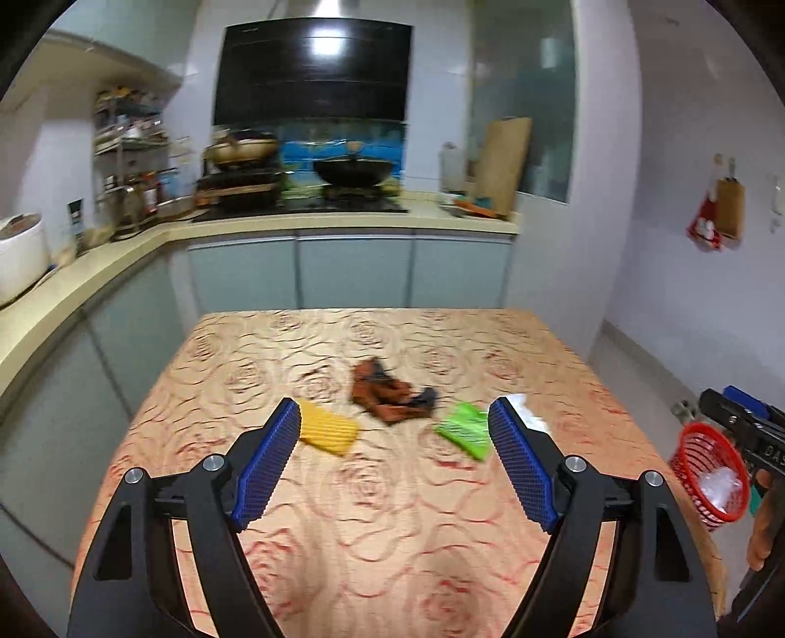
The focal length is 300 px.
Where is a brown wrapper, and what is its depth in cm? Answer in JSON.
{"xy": [390, 395], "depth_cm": 30.0}
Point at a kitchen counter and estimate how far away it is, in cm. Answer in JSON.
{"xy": [344, 221], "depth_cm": 85.1}
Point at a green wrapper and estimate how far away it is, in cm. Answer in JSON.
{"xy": [464, 430], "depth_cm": 28.0}
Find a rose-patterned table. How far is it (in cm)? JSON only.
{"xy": [393, 540], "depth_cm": 19.7}
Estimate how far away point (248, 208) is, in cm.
90.3
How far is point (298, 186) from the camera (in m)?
1.240
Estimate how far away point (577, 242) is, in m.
0.747
